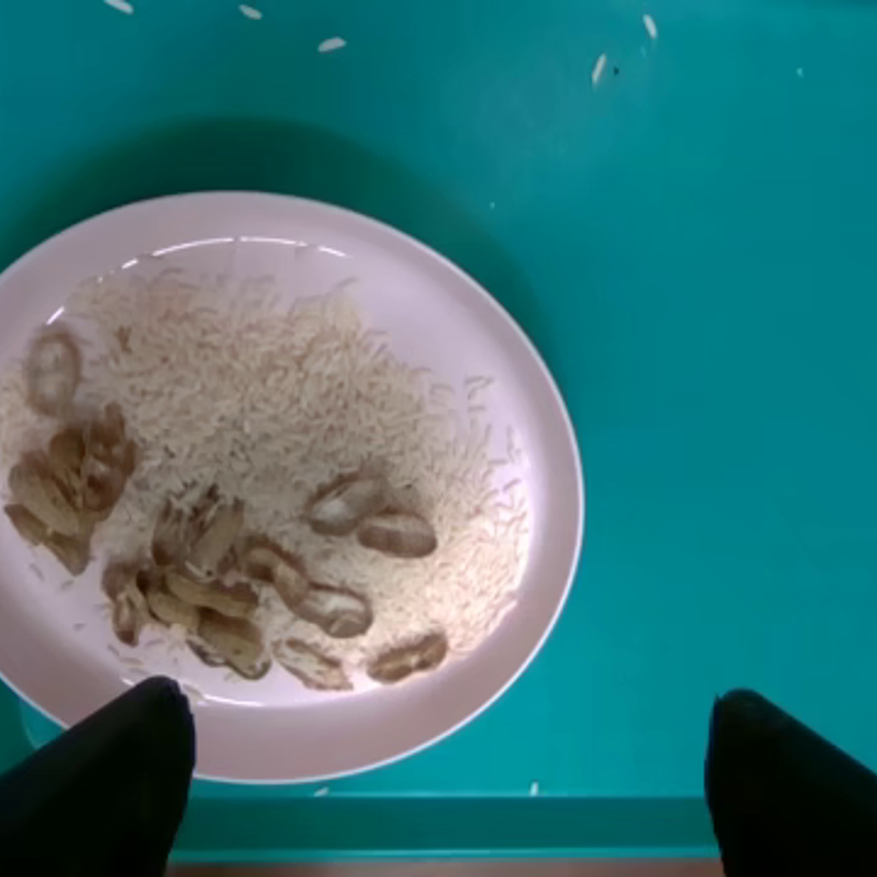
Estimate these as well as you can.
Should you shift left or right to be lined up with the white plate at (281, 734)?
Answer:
Left.
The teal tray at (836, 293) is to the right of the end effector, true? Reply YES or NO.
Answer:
YES.
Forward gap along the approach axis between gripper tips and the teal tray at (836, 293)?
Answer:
Roughly 16.0 cm.
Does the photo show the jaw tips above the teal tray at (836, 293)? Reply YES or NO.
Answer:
NO.
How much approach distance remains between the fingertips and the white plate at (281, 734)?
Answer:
Roughly 12.5 cm.
